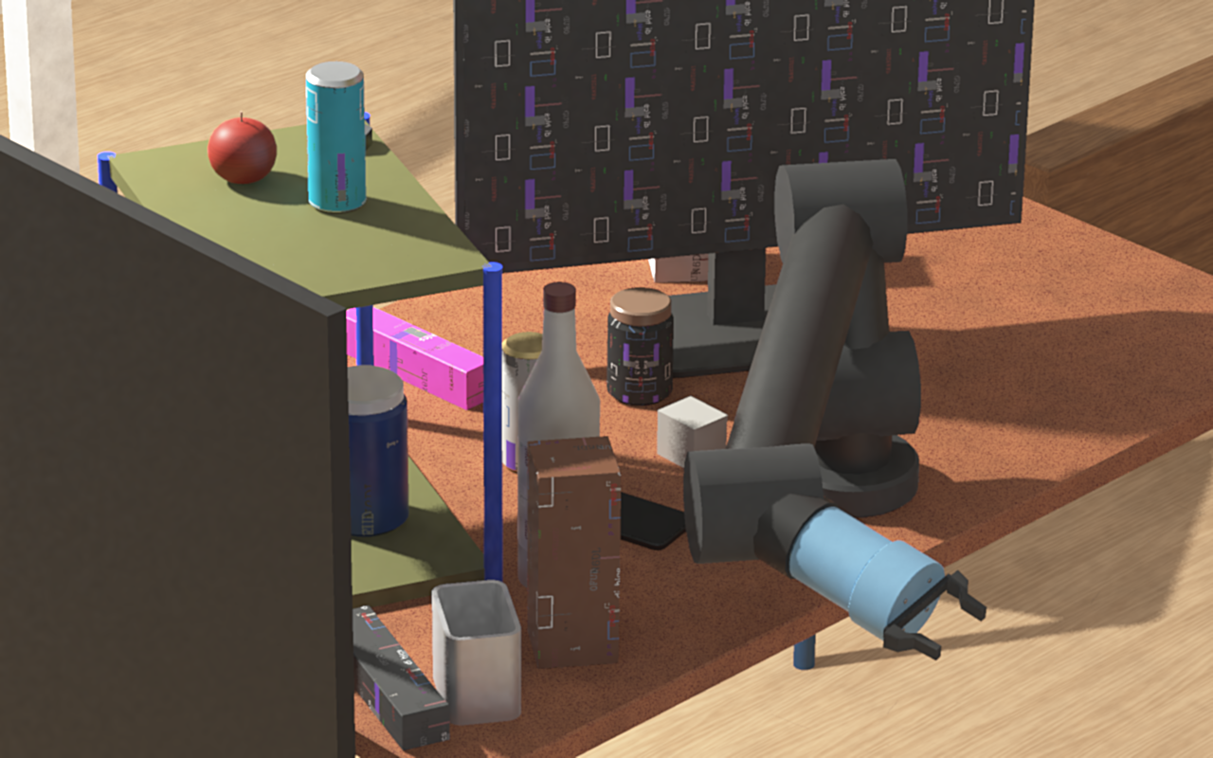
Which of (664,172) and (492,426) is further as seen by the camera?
(664,172)

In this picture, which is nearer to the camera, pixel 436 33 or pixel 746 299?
pixel 746 299

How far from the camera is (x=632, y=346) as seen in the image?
4.348 metres

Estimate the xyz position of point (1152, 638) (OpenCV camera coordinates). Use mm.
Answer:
(706, 335, 5618)

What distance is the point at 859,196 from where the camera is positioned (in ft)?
13.641

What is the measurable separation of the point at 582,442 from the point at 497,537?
0.183m

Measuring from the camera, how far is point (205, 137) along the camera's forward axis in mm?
6954

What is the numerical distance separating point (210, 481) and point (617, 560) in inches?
17.48

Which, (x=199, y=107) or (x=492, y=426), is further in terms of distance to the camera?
(x=199, y=107)

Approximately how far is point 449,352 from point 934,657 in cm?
80.9

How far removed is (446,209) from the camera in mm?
6728

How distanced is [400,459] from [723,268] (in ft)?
1.800

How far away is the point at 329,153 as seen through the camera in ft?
13.055

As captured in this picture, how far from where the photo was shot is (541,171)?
438.3cm

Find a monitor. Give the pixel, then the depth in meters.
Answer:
[715, 127], 4.406 meters

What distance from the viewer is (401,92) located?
7119mm

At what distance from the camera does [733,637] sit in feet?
13.093

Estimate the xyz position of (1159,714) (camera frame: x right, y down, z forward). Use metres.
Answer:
(0.694, 0.421, 5.453)
